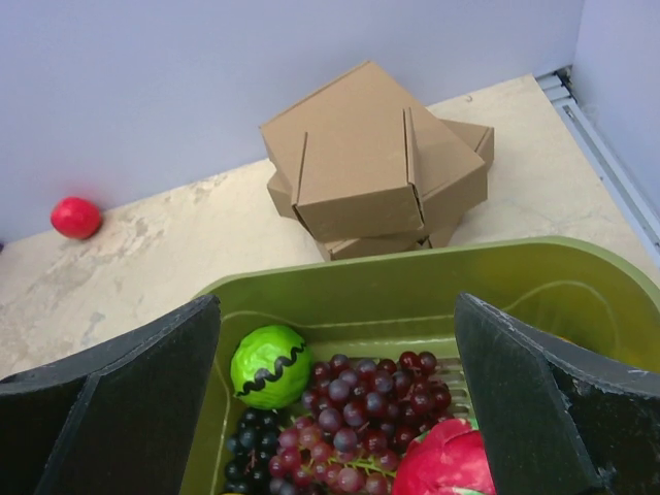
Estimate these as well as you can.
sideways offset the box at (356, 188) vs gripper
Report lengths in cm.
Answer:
Right: 1.7 centimetres
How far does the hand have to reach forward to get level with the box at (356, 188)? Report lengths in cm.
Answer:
19.1 centimetres
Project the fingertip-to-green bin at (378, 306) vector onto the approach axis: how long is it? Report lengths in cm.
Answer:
13.1 centimetres
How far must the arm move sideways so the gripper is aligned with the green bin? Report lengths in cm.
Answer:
Right: 4.1 centimetres
